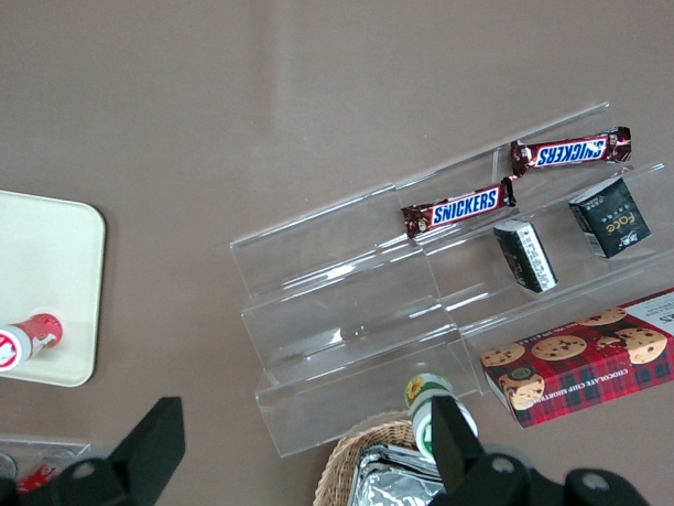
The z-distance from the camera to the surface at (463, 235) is 57.1 cm.
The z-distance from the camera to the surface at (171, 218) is 58.2 cm.
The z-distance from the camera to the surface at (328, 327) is 58.3 cm.
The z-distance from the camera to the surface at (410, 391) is 40.6 cm.
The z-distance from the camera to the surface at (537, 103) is 56.0 cm.
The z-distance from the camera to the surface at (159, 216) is 58.2 cm.
